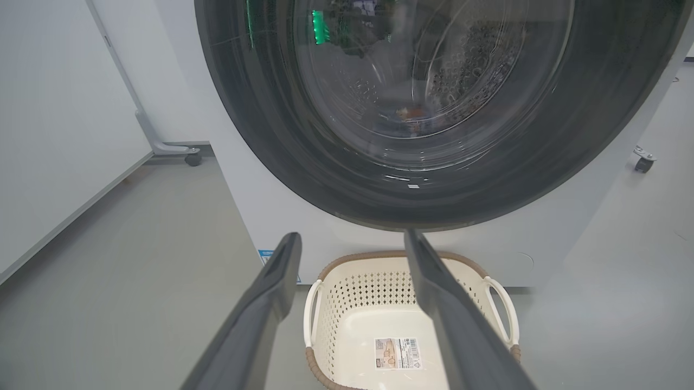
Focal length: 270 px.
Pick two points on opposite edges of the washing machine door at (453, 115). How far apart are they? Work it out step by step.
Real size ≈ 44.2 cm
Endpoints: (229, 115), (632, 115)
Apparent size = 632 − 229 = 403 px
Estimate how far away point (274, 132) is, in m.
0.33
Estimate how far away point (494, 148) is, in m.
0.34
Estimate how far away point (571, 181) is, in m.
0.36
